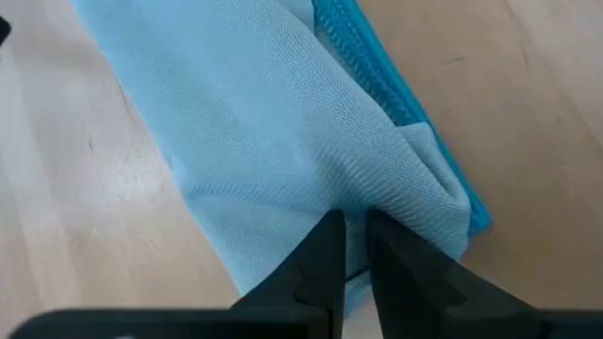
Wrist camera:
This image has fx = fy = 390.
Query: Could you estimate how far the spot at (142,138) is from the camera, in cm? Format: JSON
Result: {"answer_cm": 17.7}
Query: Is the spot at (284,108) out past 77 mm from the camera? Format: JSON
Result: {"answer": true}
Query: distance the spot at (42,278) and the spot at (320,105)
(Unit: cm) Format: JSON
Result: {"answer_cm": 22.1}
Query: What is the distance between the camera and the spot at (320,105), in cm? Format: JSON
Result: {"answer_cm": 10.9}
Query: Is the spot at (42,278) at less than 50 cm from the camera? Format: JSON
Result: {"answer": true}
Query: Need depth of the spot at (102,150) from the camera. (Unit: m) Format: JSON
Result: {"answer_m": 0.195}
